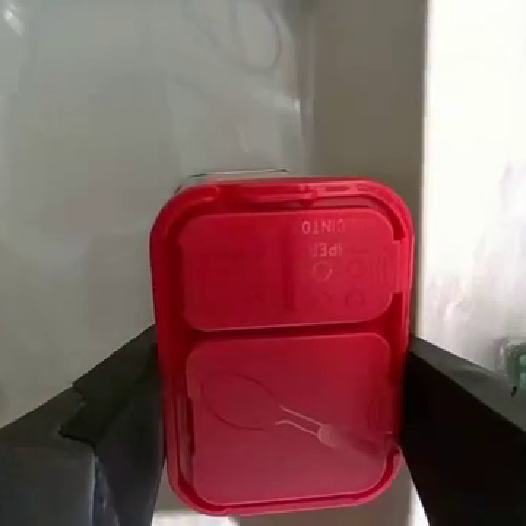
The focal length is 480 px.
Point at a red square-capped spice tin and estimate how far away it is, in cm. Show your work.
Position in the image: (281, 253)
Edges: (158, 346), (406, 346)
Size in the image = 406 - 158 = 248 px
Physical size: about 4.7 cm
Depth = focal length * physical size / size in the image = 480 * 4.7 / 248 = 9.1 cm
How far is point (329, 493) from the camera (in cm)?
9.2
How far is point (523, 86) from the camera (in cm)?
18.0
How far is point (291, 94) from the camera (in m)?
0.174
